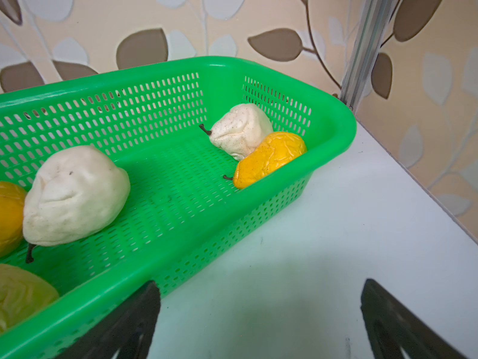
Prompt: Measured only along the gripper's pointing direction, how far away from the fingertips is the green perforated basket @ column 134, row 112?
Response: 8.4 inches

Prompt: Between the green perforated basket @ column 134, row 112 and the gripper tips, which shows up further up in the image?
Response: the green perforated basket @ column 134, row 112

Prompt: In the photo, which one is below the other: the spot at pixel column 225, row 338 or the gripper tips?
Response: the spot at pixel column 225, row 338

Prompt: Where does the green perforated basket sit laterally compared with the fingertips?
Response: 6.5 inches to the left

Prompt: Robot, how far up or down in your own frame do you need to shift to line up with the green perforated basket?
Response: 1.6 inches up

